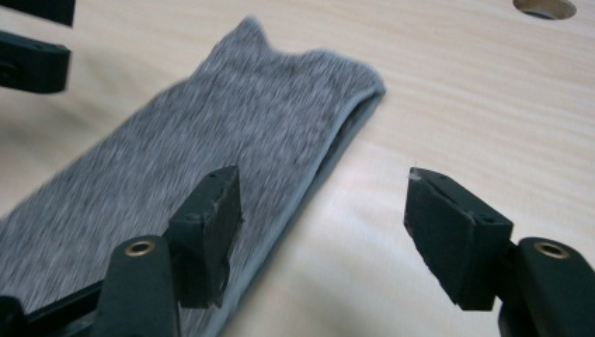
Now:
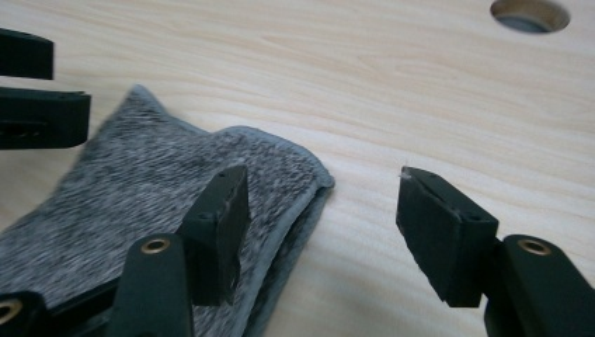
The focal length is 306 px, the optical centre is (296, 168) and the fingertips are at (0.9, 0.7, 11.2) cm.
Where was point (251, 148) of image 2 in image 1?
[329, 62]
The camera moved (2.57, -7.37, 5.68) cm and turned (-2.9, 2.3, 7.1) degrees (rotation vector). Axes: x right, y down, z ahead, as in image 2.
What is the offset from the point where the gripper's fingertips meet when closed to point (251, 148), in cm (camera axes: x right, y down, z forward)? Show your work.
In image 1: (329, 62)
Lens distortion: small
With the camera's turn undone = (329, 62) rotated by (2.9, -2.3, -7.1) degrees = (303, 42)
Disparity in y = 42 - 148 = -106 px
Pixels from centre = 42 - 168 = -126 px
Depth = (focal length · move down - pixels from centre · move ahead) / disparity = (306 · (-7.37) - (-126) · 5.68) / (-106) = (-2255.22 - (-715.68)) / (-106) = -1539.54 / (-106) = 14.5 cm
Right of the camera = (x - centre x) · depth / focal length = (251 - 296) · 14.5 / 306 = -2.1 cm
Down from the camera = (y - centre y) · depth / focal length = (148 - 168) · 14.5 / 306 = -0.9 cm
From the fingertips = (right, down, depth) - fingertips = (-2.1, -0.9, 14.5) - (0.9, 0.7, 11.2) = (-3.0, -1.6, 3.3) cm
Would closing now pinch that exact spot? no
